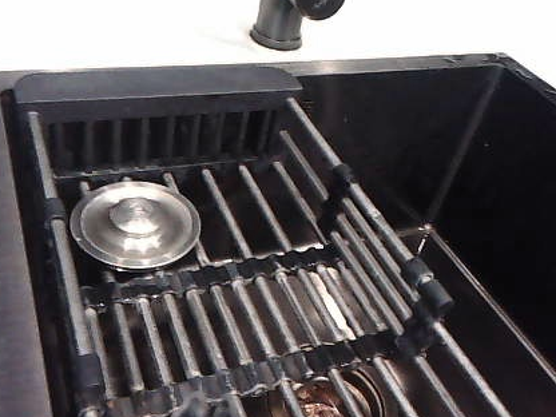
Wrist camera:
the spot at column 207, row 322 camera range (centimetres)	38
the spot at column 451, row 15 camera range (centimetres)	69
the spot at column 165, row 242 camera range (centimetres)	41
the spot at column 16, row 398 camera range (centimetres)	24
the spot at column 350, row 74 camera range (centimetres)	52
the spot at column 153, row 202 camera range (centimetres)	43
